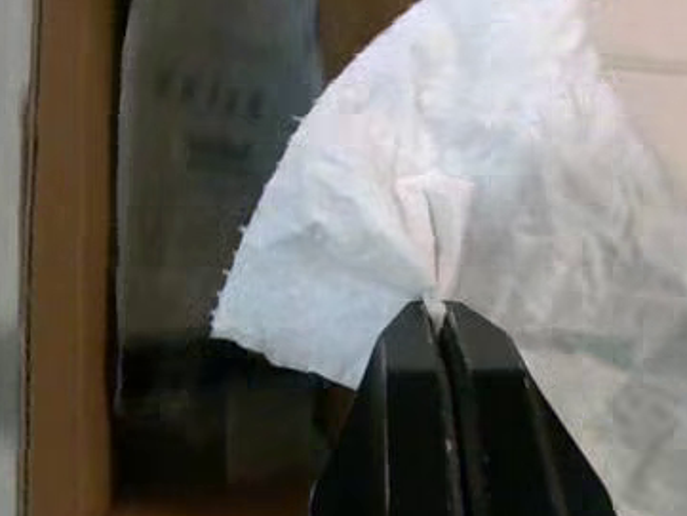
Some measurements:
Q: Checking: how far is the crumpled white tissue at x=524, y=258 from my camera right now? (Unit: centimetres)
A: 12.0 cm
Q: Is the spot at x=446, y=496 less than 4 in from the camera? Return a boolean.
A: True
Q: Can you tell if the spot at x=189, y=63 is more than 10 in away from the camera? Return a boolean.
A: True
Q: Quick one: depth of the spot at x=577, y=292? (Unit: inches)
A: 4.7 in
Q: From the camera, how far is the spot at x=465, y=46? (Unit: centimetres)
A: 12.8 cm
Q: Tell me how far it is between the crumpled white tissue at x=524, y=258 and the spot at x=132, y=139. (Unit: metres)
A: 0.476 m
